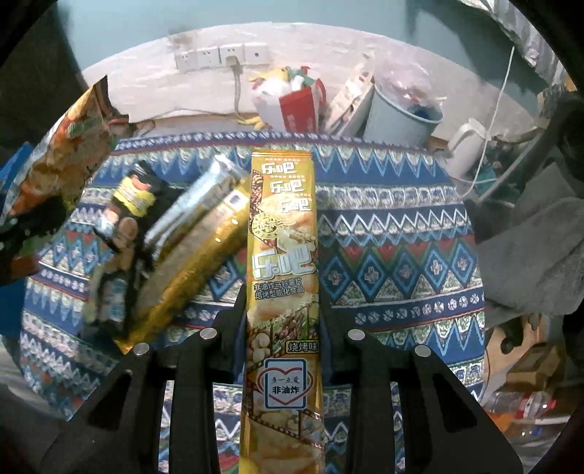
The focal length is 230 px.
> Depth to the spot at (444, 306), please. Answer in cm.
17.5 cm
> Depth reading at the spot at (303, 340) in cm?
9.3 cm
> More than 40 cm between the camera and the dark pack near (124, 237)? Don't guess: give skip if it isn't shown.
nope
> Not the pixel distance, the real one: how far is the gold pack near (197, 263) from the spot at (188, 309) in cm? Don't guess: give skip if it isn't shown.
5.3 cm
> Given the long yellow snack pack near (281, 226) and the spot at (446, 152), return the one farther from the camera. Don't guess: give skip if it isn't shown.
the spot at (446, 152)
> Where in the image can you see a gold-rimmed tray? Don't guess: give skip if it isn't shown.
skip
